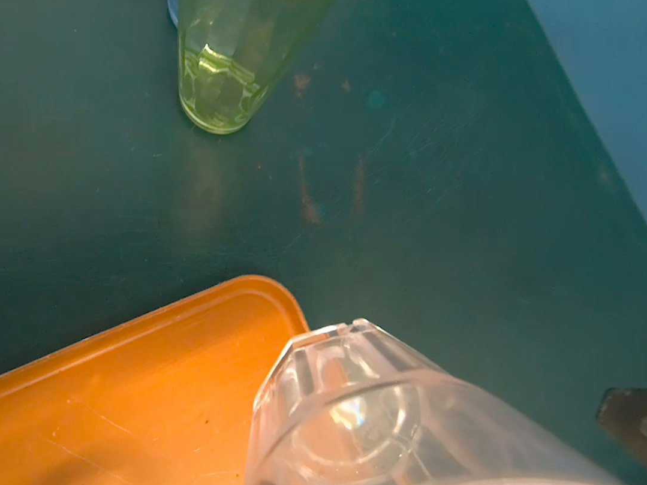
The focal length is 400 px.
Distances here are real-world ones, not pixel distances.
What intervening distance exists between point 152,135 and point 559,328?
368mm

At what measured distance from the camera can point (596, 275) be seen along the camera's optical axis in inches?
16.97

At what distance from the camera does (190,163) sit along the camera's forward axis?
11.13 inches

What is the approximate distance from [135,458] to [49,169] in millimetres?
180

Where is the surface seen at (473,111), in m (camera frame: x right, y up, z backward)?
(0.131, 0.110, -0.423)

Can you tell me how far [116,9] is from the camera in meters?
0.29

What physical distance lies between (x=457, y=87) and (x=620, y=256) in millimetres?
217

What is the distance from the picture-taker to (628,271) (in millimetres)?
452

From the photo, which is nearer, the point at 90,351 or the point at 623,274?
the point at 90,351

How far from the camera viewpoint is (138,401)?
220 mm

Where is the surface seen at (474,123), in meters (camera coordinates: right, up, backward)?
(0.131, 0.099, -0.419)

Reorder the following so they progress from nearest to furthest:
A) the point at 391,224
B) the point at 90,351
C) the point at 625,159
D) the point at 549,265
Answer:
the point at 90,351 < the point at 391,224 < the point at 549,265 < the point at 625,159

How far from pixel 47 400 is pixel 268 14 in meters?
0.22

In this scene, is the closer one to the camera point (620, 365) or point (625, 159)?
point (620, 365)

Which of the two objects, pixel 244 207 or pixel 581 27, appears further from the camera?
pixel 581 27

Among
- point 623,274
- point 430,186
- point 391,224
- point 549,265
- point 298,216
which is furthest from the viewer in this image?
point 623,274

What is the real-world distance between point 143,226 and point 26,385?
11.4cm

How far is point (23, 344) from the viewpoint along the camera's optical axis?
0.666ft

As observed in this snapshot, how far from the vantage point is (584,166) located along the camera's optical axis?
1.538 ft

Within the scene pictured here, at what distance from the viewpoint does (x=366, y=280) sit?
32.0 centimetres

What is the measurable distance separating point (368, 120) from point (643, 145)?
31.5 cm

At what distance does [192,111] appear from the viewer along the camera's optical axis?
0.28 metres

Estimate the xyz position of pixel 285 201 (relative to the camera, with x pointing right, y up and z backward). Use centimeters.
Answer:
(-3.2, 2.7, -30.8)
